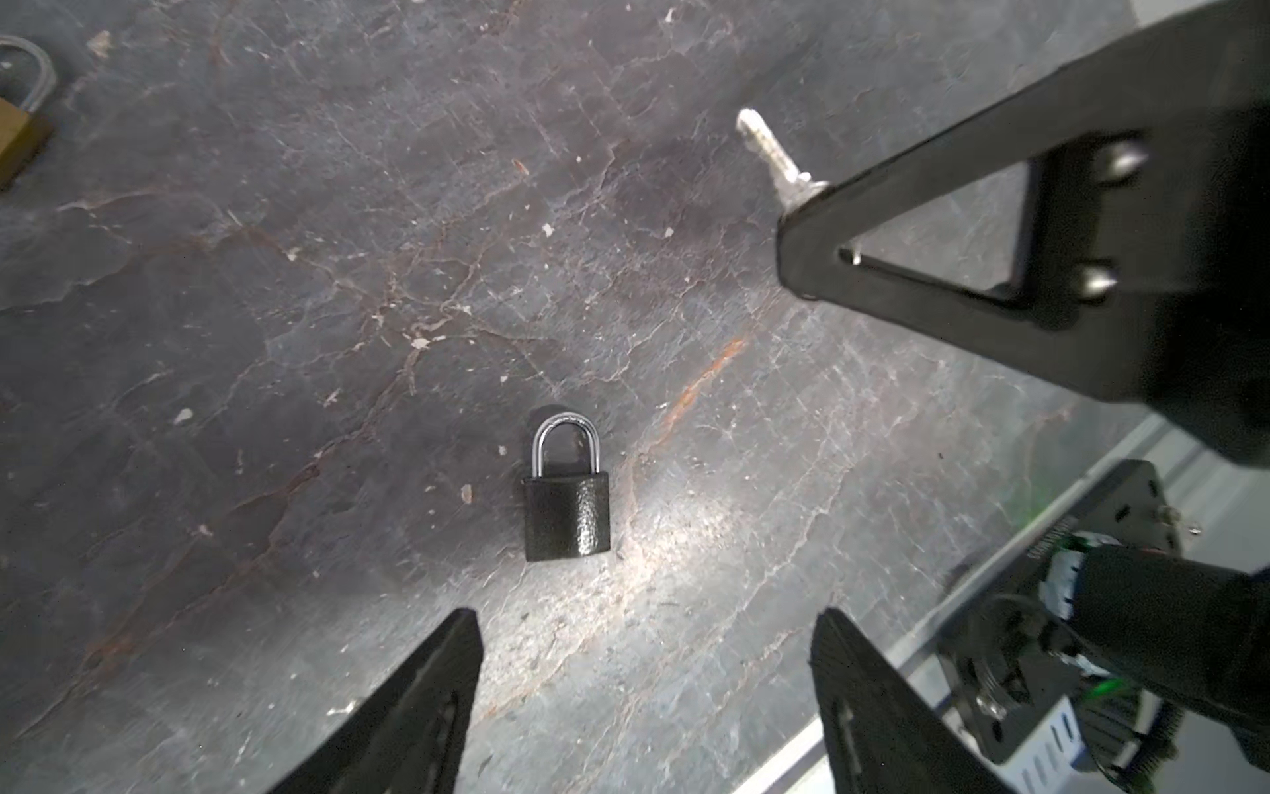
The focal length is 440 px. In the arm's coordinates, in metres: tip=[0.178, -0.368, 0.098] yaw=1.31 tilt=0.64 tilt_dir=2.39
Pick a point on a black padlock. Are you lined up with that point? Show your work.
Black padlock: at (566, 500)
Spot straight below the gripper: (573, 549)
Gap right in the image ≈ -0.002 m
Gap up in the image ≈ 0.017 m
Image right, in the arm's axes = (cos(yaw), sin(yaw)) = (cos(1.31), sin(1.31)) = (0.258, 0.966)
Image up, in the arm's axes = (-sin(yaw), cos(yaw)) = (-0.966, 0.258)
Move = gap right × image right + gap up × image up = -0.002 × (0.258, 0.966) + 0.017 × (-0.966, 0.258) = (-0.017, 0.002) m
New position = tip + move = (0.178, -0.368) + (-0.017, 0.002) = (0.161, -0.366) m
Distance to move = √((-0.017)² + 0.002²) = 0.017 m
Lined up (within 0.02 m)? 0.017 < 0.02, so yes
